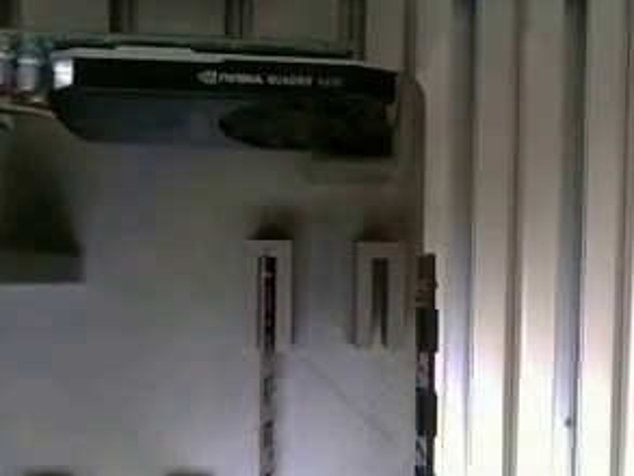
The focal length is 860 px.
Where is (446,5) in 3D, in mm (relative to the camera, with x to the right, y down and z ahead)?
(45, -80, 301)

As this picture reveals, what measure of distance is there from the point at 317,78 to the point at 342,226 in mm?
78

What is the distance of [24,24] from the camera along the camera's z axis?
0.303 meters

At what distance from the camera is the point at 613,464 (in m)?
0.298

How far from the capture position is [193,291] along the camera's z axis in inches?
11.52

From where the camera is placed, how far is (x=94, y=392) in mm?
292

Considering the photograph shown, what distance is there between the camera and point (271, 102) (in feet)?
0.746

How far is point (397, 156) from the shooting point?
0.955ft

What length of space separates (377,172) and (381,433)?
9.0 centimetres

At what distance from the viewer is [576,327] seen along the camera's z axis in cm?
29.9

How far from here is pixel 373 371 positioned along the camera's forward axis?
0.292 m

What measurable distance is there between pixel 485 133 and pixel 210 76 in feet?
0.377

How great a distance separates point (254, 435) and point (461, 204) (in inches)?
4.25

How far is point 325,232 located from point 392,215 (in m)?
0.024

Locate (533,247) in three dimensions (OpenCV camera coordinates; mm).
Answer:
(76, 4, 299)

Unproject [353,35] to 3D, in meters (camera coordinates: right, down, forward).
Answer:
(0.013, -0.069, 0.301)

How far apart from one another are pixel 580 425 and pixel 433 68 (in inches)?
5.38

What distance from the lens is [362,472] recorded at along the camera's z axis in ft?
0.955
